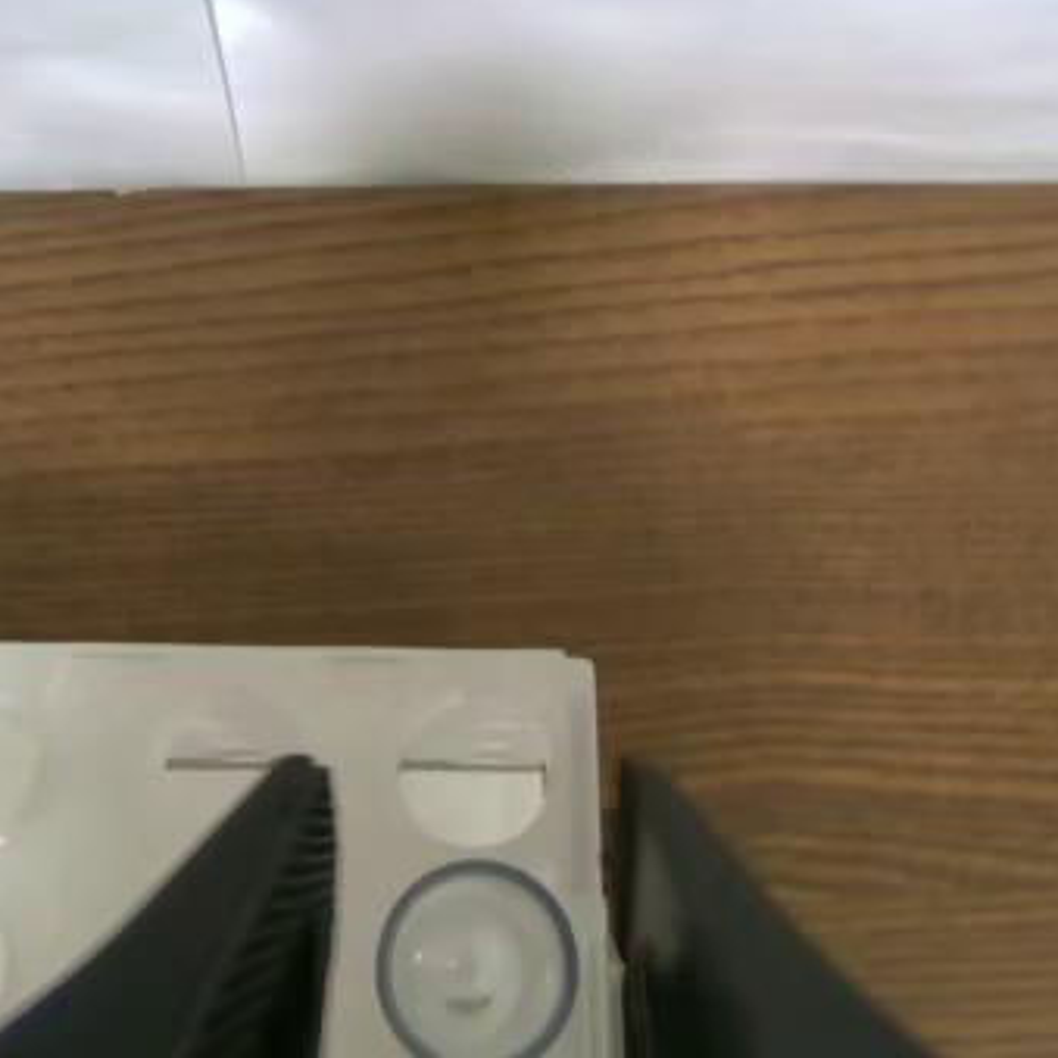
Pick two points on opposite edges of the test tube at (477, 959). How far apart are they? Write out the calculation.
Actual size ≈ 2.2 cm
Edges: (382, 959), (575, 959)
Size in pixels = 575 − 382 = 193 px
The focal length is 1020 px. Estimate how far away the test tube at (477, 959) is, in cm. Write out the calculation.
Depth = focal length × actual size ÷ size in pixels = 1020 × 2.2 ÷ 193 = 11.6 cm
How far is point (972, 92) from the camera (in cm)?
25.6
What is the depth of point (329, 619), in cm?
22.8
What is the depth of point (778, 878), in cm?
21.0
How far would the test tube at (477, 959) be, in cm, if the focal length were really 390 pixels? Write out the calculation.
Depth = focal length × actual size ÷ size in pixels = 390 × 2.2 ÷ 193 = 4.4 cm
